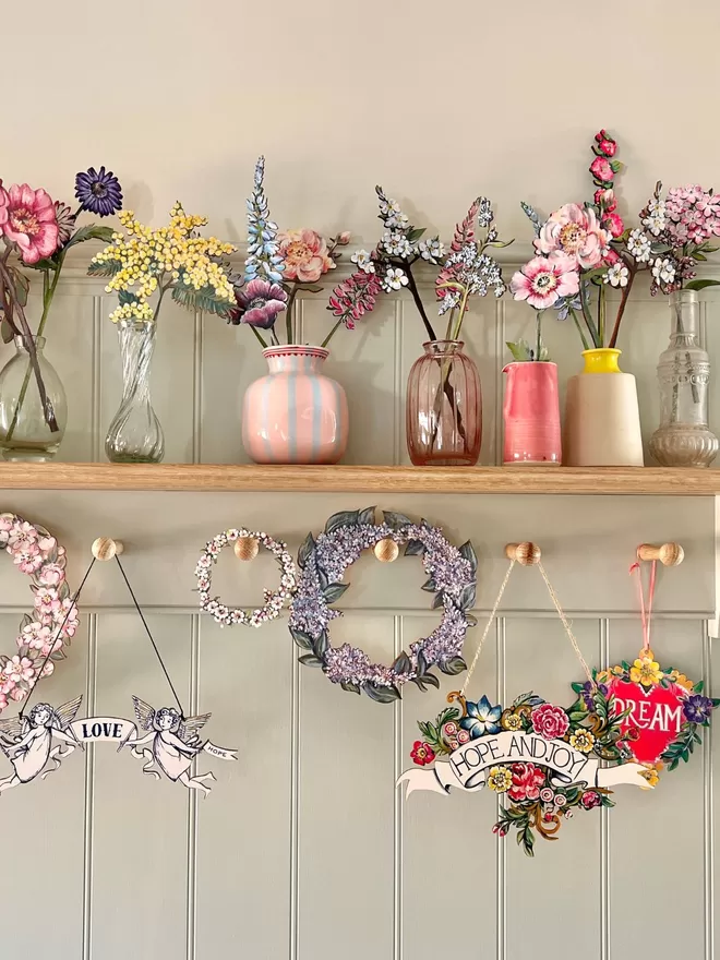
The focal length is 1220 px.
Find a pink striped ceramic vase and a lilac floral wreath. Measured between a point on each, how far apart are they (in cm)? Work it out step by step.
Pink striped ceramic vase: pixel (295, 410), depth ≈ 127.3 cm
Lilac floral wreath: pixel (330, 590), depth ≈ 134.9 cm
Offset in the image plane ≈ 19.8 cm
Depth offset = 134.9 - 127.3 = 7.6 cm
Straight-line distance = √(offset in the image plane² + depth offset²) = √(19.8² + 7.6²) = 21.2 cm
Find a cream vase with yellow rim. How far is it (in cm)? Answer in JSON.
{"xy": [602, 415], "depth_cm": 131.2}
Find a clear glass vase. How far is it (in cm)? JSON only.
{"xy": [135, 400], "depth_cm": 130.8}
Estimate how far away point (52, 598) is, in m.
1.34
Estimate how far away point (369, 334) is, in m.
1.38
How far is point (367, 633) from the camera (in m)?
1.37
